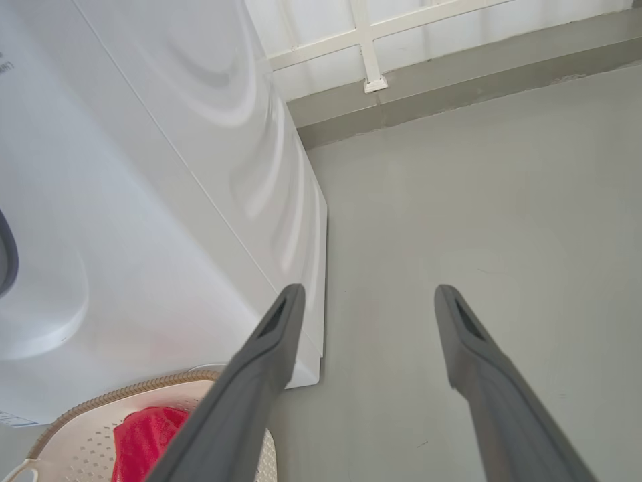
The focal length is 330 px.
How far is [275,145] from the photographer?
507mm

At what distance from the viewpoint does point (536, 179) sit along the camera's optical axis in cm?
60.9

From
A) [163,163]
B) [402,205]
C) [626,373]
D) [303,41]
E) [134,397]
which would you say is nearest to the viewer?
[163,163]

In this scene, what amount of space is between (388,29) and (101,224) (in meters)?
0.933

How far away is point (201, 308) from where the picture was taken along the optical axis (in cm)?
34.3

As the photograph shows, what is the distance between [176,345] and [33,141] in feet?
0.825

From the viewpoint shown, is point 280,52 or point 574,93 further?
point 280,52

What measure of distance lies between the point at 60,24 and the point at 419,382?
1.594 feet

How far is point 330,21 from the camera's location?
93.5 cm

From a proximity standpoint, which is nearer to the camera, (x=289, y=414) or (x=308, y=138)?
(x=289, y=414)

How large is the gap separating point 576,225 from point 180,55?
1.991 ft

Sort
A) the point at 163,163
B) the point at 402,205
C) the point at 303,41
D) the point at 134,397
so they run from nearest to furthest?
the point at 163,163 < the point at 134,397 < the point at 402,205 < the point at 303,41

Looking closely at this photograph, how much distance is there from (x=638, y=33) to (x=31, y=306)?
134.3 centimetres

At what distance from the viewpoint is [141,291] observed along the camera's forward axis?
325 millimetres

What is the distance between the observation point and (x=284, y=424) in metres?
0.470

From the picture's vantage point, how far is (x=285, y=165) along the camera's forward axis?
0.532 metres

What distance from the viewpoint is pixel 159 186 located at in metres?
0.251

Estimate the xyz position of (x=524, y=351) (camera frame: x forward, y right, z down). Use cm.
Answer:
(40.5, 27.0, 14.8)

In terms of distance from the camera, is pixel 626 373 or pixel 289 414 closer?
pixel 626 373

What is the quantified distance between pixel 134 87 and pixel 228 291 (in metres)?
0.180

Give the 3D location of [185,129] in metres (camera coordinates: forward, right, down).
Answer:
(0.293, -0.114, -0.095)

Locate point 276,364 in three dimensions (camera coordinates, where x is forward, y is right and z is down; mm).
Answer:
(81, -10, 30)

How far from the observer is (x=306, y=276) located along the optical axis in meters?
0.512
